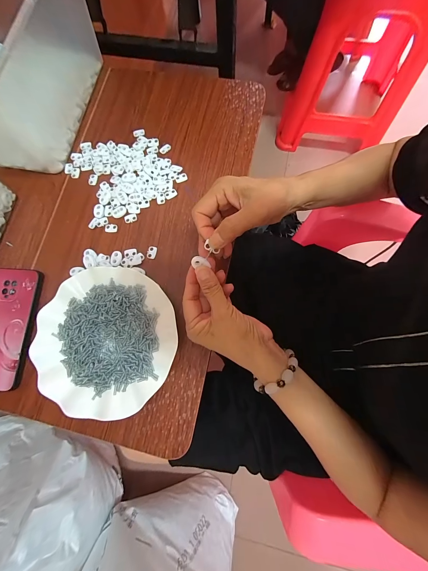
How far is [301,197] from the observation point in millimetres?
264

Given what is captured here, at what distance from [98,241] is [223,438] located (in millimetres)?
373

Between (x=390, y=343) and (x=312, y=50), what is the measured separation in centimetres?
88.4

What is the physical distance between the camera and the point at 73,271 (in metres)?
0.34

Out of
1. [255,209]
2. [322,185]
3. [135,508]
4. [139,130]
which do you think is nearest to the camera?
[255,209]

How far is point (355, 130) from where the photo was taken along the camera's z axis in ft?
2.73

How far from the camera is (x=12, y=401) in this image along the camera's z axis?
1.036 ft

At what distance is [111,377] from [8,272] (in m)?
0.22

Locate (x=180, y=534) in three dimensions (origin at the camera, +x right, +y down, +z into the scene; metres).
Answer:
(-0.077, 0.581, 0.551)

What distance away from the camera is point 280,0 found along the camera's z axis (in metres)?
0.58

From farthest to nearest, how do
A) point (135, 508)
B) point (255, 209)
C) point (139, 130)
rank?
point (135, 508) → point (139, 130) → point (255, 209)

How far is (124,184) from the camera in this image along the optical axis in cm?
36.8

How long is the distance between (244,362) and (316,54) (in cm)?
94.5

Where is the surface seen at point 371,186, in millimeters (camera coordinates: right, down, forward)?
(215, -136, 323)

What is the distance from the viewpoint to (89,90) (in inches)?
16.10

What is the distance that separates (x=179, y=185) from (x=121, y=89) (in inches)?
8.80

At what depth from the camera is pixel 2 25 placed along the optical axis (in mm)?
445

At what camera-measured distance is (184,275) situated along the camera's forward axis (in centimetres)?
34.7

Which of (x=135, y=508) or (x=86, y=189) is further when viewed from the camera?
(x=135, y=508)

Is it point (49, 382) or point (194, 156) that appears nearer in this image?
point (49, 382)

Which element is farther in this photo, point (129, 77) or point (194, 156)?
point (129, 77)

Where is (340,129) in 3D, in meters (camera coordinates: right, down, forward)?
(0.449, -0.552, 0.836)

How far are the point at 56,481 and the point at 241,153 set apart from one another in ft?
2.45
